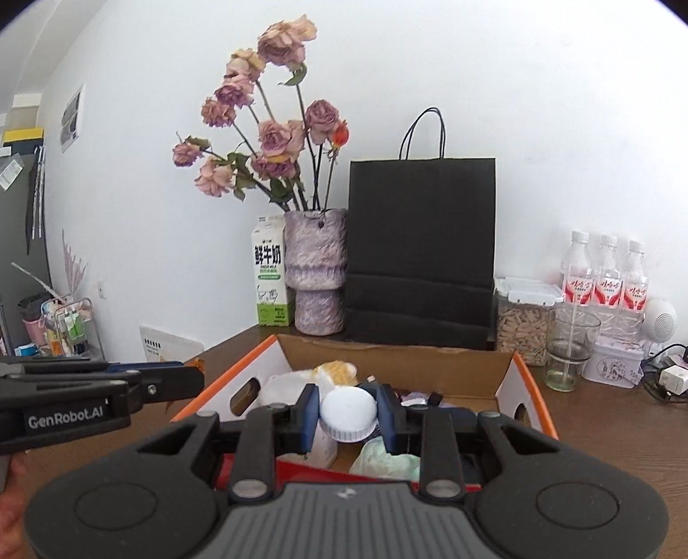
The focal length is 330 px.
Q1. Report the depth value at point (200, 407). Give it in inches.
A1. I'd estimate 11.0 inches.

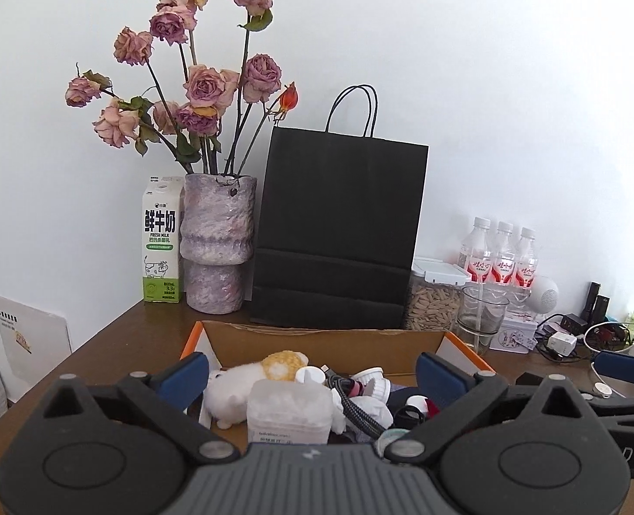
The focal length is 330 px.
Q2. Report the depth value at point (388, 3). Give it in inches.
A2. I'd estimate 20.3 inches.

